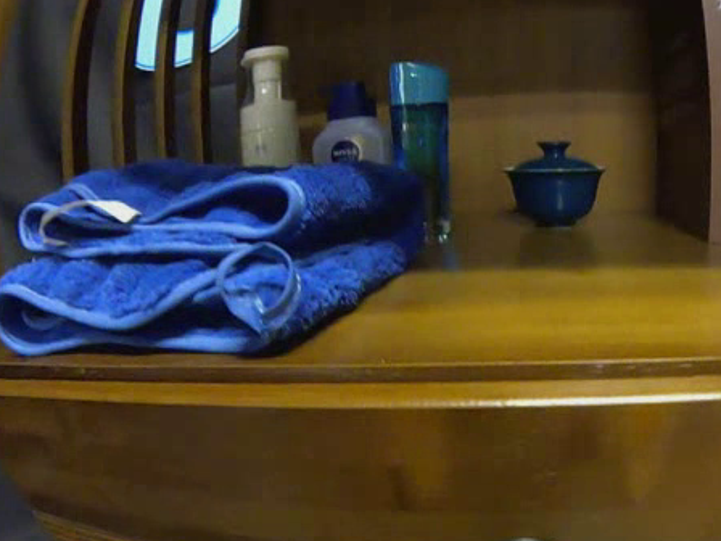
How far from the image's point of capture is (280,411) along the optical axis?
14.2cm

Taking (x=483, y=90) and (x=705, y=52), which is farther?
(x=483, y=90)

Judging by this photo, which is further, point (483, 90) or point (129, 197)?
point (483, 90)

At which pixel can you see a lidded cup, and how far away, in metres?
(556, 182), 0.338 metres

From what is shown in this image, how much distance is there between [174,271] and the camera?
18.4 cm

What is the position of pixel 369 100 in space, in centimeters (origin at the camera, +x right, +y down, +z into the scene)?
(-0.2, -15.2, 39.6)

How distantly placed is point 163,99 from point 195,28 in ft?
0.297

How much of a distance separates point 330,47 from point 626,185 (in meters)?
0.325

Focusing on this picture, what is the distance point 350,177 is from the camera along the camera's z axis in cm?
22.8

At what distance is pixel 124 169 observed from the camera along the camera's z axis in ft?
0.915

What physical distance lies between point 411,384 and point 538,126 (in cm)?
38.0

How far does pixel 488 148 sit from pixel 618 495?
400 millimetres

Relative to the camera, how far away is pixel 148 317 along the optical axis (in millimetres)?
179

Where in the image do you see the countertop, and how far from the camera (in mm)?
(713, 309), 153 mm

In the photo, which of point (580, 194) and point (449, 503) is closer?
point (449, 503)

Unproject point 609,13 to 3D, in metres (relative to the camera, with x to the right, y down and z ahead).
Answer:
(0.196, -0.286, 0.397)

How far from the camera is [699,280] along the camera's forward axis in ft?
0.623

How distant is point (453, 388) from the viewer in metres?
0.134

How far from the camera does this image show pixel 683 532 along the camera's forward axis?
4.41 inches
